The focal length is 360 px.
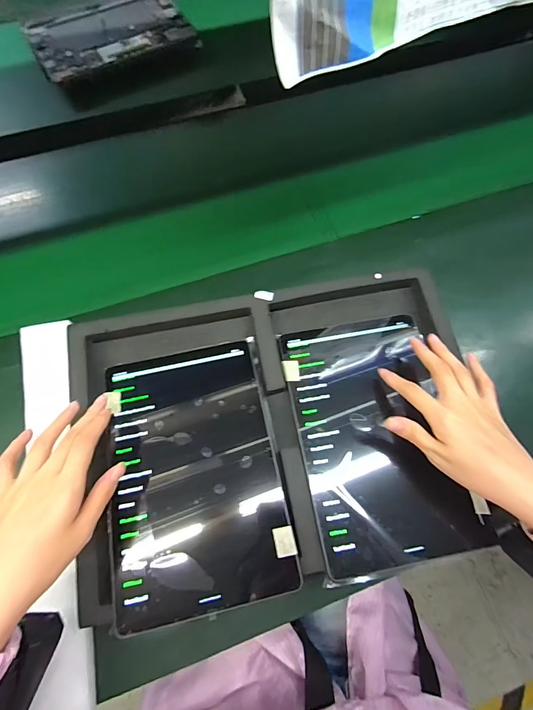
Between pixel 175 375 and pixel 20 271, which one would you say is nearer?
pixel 175 375

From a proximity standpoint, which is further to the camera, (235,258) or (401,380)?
(235,258)

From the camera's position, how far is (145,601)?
1.068 feet

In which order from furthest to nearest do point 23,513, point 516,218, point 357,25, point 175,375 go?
point 516,218 > point 175,375 > point 23,513 > point 357,25

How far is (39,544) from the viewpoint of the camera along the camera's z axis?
0.870 feet

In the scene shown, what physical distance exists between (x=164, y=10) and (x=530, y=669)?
159.5 centimetres

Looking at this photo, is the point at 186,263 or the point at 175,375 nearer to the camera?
the point at 175,375

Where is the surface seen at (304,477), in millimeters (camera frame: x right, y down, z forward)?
(38, 122, 369)

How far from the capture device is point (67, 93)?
583 millimetres

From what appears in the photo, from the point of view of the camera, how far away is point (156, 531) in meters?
0.35

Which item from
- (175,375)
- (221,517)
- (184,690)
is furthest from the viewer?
(184,690)

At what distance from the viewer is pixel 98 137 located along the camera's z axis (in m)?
0.59

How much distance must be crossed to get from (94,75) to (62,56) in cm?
6.6

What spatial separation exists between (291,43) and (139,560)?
0.42 meters

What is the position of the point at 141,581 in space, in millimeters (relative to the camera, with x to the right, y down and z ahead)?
(-111, 202, 332)

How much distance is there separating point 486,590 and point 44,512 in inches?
42.98

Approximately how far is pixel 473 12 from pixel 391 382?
30.7 centimetres

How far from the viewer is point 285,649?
0.42m

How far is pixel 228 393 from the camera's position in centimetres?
40.5

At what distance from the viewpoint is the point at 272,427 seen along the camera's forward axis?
0.39m

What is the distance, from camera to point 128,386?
411mm

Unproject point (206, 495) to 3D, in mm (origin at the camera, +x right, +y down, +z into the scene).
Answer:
(-59, 139, 366)

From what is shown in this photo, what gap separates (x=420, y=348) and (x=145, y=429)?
30.2 cm
